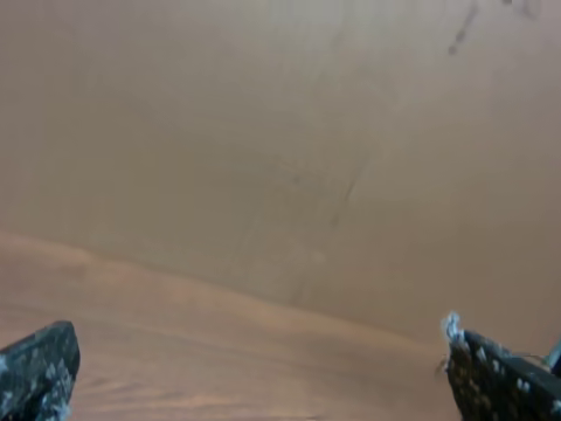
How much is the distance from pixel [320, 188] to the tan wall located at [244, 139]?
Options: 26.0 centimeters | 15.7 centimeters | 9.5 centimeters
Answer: 15.7 centimeters
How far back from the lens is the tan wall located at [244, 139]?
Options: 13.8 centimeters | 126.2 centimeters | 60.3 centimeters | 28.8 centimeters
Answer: 60.3 centimeters
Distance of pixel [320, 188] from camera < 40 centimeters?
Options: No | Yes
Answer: No
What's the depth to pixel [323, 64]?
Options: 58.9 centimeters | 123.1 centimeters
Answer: 58.9 centimeters
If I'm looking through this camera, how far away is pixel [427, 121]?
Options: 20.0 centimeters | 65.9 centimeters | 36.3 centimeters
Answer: 65.9 centimeters
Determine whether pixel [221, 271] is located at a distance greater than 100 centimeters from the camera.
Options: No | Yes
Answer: No
